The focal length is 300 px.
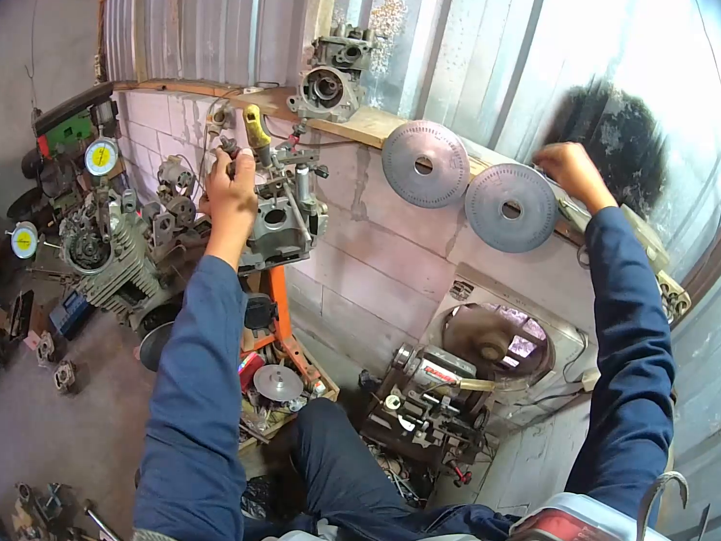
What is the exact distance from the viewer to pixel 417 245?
29.00 inches

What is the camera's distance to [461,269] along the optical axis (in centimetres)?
67.3

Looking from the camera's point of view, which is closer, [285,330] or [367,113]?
[367,113]

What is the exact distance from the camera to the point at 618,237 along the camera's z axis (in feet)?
0.945

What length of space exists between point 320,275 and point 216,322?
0.756 meters

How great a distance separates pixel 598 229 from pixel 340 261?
0.735m

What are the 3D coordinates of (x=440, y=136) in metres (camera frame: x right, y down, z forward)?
(0.135, -0.228, 0.456)

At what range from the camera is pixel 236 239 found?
12.97 inches

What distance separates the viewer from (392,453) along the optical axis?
856 millimetres

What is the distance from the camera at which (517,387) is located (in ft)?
2.536

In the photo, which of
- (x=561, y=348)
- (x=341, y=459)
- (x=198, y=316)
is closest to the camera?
(x=198, y=316)

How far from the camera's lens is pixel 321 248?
3.103 feet

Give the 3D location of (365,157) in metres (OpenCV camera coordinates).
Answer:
(0.010, -0.263, 0.662)

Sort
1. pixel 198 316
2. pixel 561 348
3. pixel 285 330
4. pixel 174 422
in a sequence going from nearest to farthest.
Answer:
pixel 174 422
pixel 198 316
pixel 561 348
pixel 285 330

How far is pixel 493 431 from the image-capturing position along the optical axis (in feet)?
3.520

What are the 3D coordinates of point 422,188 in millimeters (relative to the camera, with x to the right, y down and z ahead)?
(116, -152, 532)

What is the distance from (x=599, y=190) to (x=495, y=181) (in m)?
0.183

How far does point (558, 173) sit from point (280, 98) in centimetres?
65.0

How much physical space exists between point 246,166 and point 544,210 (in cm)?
45.5

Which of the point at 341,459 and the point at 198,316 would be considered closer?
the point at 198,316

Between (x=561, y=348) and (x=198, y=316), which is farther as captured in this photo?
(x=561, y=348)

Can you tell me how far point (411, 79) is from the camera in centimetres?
59.8

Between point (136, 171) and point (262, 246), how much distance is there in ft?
6.868
